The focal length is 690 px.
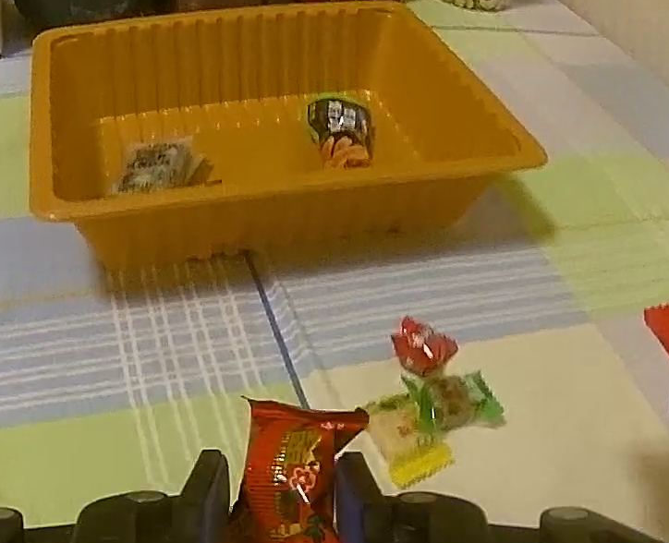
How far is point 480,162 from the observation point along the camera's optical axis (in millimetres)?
357

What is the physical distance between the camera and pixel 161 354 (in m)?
0.321

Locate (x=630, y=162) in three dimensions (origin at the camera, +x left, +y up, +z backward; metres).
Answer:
(-0.234, 0.087, -0.506)

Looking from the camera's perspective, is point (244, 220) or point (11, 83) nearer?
point (244, 220)

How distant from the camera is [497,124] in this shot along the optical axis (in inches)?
15.48

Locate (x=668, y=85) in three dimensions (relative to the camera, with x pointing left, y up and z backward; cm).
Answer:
(-34.2, 19.1, -62.8)

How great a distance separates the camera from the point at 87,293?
0.341m

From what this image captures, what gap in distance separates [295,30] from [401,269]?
0.205 m

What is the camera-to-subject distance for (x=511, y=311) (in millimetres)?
369

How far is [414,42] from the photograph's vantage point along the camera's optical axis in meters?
0.469

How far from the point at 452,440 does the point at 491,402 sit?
0.084 ft

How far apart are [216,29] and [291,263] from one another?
7.56 inches

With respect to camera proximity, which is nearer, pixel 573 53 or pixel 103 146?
pixel 103 146

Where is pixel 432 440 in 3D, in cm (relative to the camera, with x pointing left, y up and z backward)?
(-4.4, -7.5, -29.8)

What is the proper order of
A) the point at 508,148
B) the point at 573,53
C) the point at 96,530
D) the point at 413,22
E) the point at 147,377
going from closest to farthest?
the point at 96,530, the point at 147,377, the point at 508,148, the point at 413,22, the point at 573,53

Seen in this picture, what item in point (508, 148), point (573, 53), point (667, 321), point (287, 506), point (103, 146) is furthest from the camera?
point (573, 53)

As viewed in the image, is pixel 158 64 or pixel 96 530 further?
pixel 158 64

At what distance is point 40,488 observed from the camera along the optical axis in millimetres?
258

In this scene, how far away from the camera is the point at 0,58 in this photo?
50.6 centimetres

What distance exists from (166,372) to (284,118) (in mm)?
232

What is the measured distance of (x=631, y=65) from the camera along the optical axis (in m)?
0.644

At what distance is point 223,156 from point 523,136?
19.0 centimetres

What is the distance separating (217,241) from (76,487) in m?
0.147
